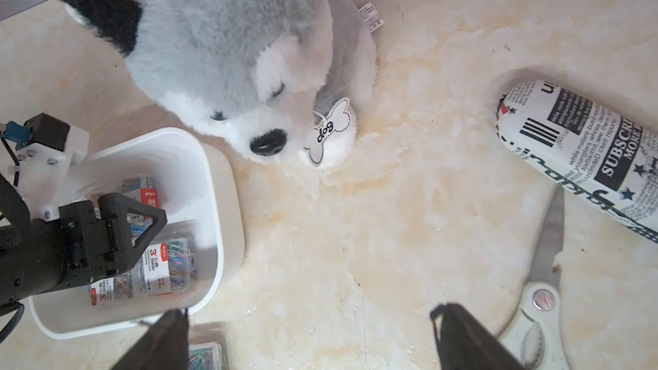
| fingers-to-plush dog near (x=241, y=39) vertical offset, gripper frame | 6.0 cm up |
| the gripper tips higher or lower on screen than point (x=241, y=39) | lower |
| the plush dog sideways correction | 3.2 cm to the left |
